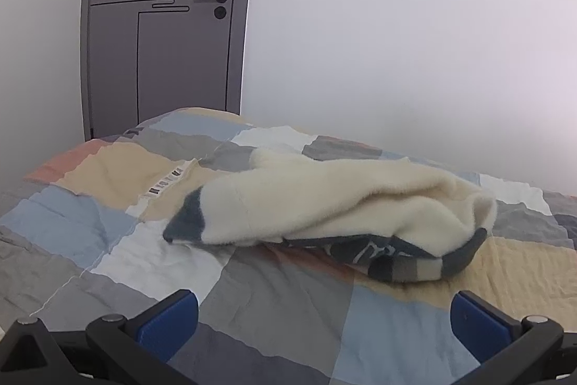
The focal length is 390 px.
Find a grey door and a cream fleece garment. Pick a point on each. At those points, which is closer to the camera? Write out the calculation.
Grey door: at (165, 7), depth ≈ 145.1 cm
Cream fleece garment: at (347, 205), depth ≈ 57.4 cm
Compare the depths: 57.4 < 145.1
Closer: cream fleece garment
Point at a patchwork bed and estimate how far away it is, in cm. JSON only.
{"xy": [394, 346], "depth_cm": 47.5}
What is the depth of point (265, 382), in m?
0.40
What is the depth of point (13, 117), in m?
1.33
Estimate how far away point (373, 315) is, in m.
0.52
